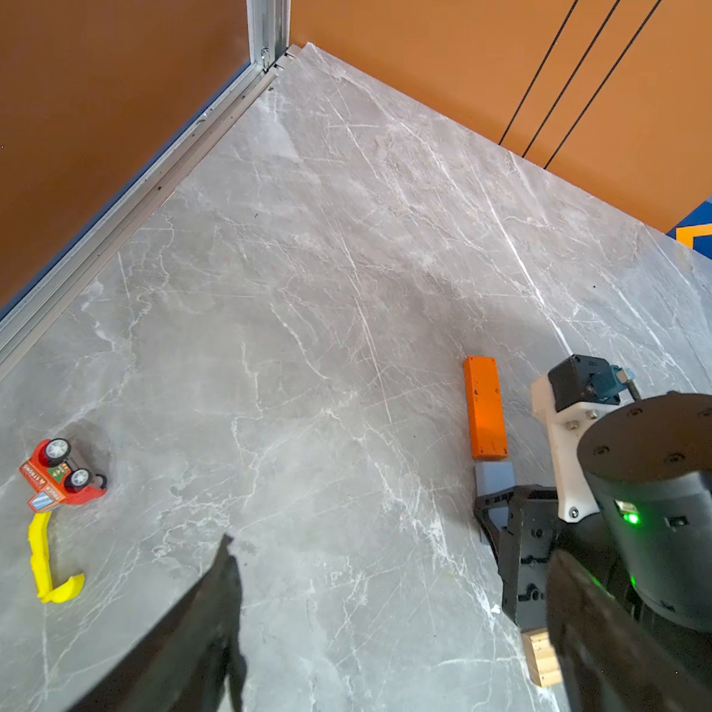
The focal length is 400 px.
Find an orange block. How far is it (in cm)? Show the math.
Pixel: (483, 384)
Edges: (481, 357), (490, 459)
Size in pixels = √((490 − 481)² + (459 − 357)²) = 102 px
Physical size ≈ 8.9 cm
Depth = focal length × physical size / size in pixels = 400 × 8.9 / 102 = 34.9 cm
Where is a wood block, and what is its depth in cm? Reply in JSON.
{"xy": [542, 661], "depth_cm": 28.7}
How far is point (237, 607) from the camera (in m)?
0.092
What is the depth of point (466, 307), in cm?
41.9
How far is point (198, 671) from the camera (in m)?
0.074
